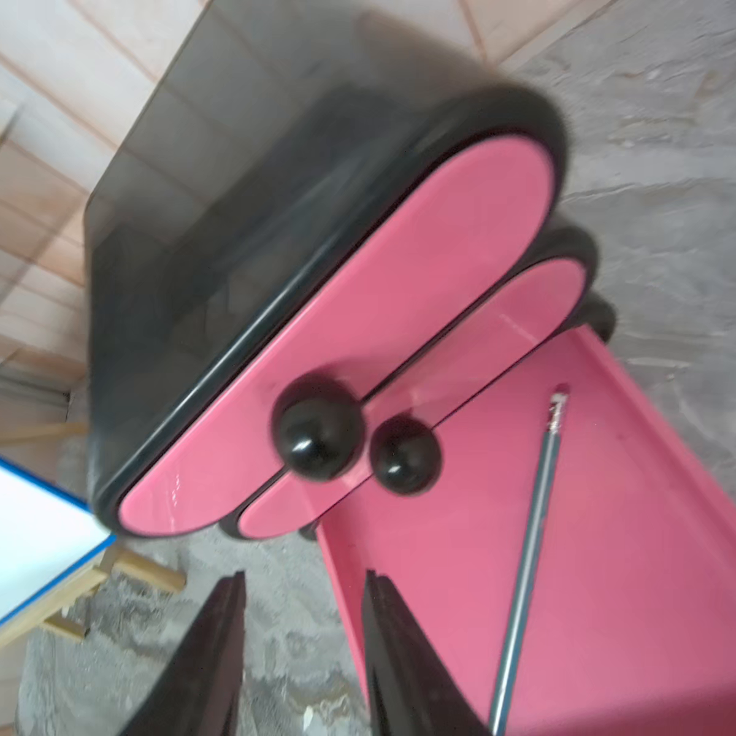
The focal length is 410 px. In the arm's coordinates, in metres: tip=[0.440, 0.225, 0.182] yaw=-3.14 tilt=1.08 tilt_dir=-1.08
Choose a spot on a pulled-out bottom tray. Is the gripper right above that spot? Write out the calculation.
Pulled-out bottom tray: at (680, 637)
Where the gripper would land: (523, 582)
Offset right in the picture ≈ 0.055 m
Offset up in the picture ≈ -0.017 m
Picture right, in the arm's axes = (cos(yaw), sin(yaw)) = (cos(-3.14), sin(-3.14)) = (-1.000, -0.002)
Picture up, in the arm's axes = (-sin(yaw), cos(yaw)) = (0.002, -1.000)
Move = offset right * picture right + offset up * picture up = 0.055 * (-1.000, -0.002) + (-0.017) * (0.002, -1.000) = (-0.055, 0.017) m
Target = tip + move = (0.440, 0.225) + (-0.055, 0.017) = (0.385, 0.242) m
Distance to move = sqrt((-0.055)^2 + 0.017^2) = 0.058 m
Lined up (within 0.02 m)? 0.058 >= 0.02, so no
